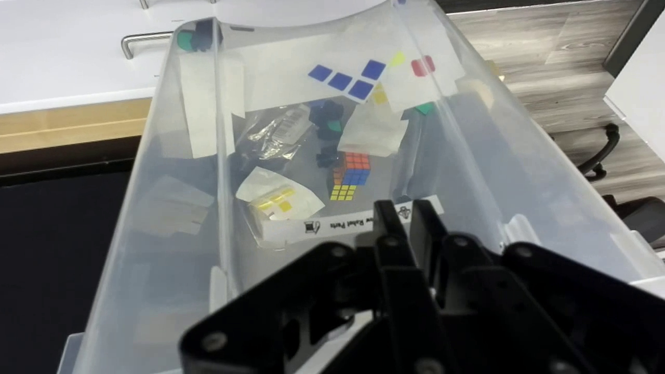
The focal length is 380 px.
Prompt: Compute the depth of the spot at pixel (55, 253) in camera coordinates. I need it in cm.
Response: 36.4 centimetres

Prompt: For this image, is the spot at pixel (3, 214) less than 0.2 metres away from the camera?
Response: no

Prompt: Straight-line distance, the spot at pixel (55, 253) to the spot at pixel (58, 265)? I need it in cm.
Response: 1.5 centimetres

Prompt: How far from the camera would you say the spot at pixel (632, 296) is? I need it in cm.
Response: 10.0 centimetres

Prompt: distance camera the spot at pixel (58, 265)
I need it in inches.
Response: 14.0 inches

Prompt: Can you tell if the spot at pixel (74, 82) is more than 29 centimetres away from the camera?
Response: yes

